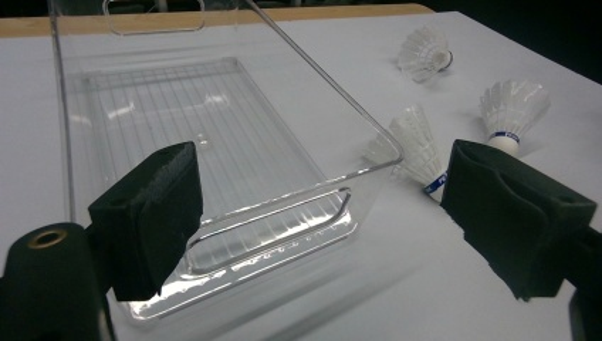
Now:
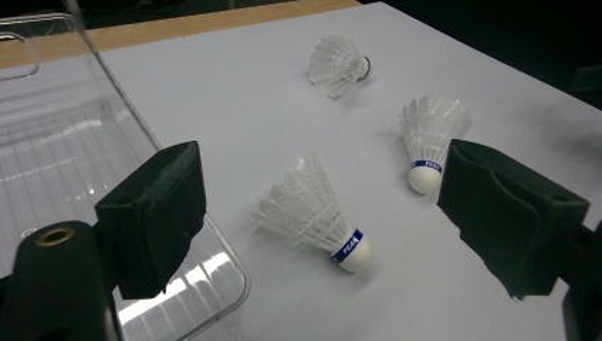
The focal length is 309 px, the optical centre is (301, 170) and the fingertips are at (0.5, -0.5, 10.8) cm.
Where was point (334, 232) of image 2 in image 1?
[430, 166]
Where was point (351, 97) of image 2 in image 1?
[433, 83]
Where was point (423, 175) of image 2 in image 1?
[503, 143]
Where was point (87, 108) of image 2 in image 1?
[226, 62]
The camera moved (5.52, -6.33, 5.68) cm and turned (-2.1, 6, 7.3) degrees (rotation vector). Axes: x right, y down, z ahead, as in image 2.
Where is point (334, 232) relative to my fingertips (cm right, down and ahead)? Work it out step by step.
Match in image 1: (430, 166)
Lens distortion: small
Without the rotation = (430, 166) rotated by (2.1, -6, -7.3) degrees = (392, 141)
Parallax in y = 141 - 232 = -91 px
Pixels from centre = 141 - 170 = -29 px
Depth = (focal length * move down - pixels from centre * move ahead) / parallax = (309 * (-6.33) - (-29) * 5.68) / (-91) = (-1955.97 - (-164.72)) / (-91) = -1791.25 / (-91) = 19.7 cm
Right of the camera = (x - centre x) * depth / focal length = (334 - 301) * 19.7 / 309 = 2.1 cm
Down from the camera = (y - centre y) * depth / focal length = (232 - 170) * 19.7 / 309 = 4.0 cm
From the fingertips = (right, down, depth) - fingertips = (2.1, 4.0, 19.7) - (0.5, -0.5, 10.8) = (1.6, 4.5, 8.9) cm
Between the fingers? no
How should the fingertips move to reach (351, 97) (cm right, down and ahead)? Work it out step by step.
Match in image 1: (433, 83)
Lens distortion: small
Without the rotation = (433, 83) rotated by (2.1, -6, -7.3) degrees = (385, 60)
Parallax in y = 60 - 97 = -37 px
Pixels from centre = 60 - 170 = -110 px
Depth = (focal length * move down - pixels from centre * move ahead) / parallax = (309 * (-6.33) - (-110) * 5.68) / (-37) = (-1955.97 - (-624.8)) / (-37) = -1331.17 / (-37) = 36.0 cm
Right of the camera = (x - centre x) * depth / focal length = (351 - 301) * 36.0 / 309 = 5.8 cm
Down from the camera = (y - centre y) * depth / focal length = (97 - 170) * 36.0 / 309 = -8.5 cm
From the fingertips = (right, down, depth) - fingertips = (5.8, -8.5, 36.0) - (0.5, -0.5, 10.8) = (5.3, -8.0, 25.2) cm
Between the fingers? no
